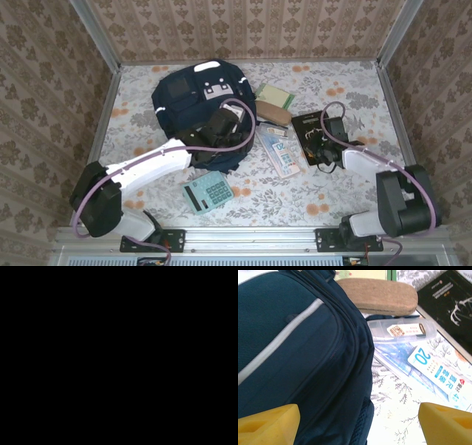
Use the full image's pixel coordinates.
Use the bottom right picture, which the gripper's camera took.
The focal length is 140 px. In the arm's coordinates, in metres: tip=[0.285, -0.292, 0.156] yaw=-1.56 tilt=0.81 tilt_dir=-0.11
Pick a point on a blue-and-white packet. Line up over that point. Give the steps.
Blue-and-white packet: pixel (442, 375)
Going straight down, the gripper lands at: (351, 409)
Error right in the image ~ 0.169 m
Error up in the image ~ 0.053 m
Image right, in the arm's axes = (cos(yaw), sin(yaw)) = (cos(-1.56), sin(-1.56)) = (0.011, -1.000)
Image up, in the arm's axes = (-sin(yaw), cos(yaw)) = (1.000, 0.011)
Move = error right * image right + error up * image up = 0.169 * (0.011, -1.000) + 0.053 * (1.000, 0.011) = (0.055, -0.168) m
Goal = tip + move = (0.285, -0.292) + (0.055, -0.168) = (0.340, -0.460) m
Distance to move = sqrt(0.055**2 + (-0.168)**2) = 0.177 m
Lined up to begin with (within 0.02 m)? 0.177 >= 0.02, so no
